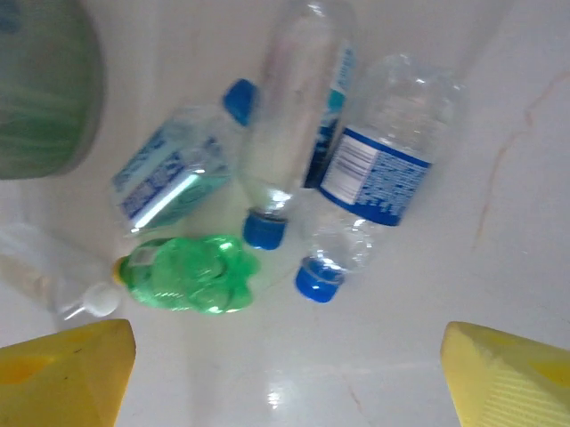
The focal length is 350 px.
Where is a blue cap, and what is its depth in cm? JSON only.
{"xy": [317, 280], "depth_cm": 22.9}
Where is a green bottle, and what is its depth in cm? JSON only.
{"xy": [179, 273], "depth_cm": 26.4}
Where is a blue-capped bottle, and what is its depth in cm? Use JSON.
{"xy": [401, 117], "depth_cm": 17.8}
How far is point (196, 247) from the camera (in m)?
0.262
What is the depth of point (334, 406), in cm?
27.7
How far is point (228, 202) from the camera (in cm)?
30.5
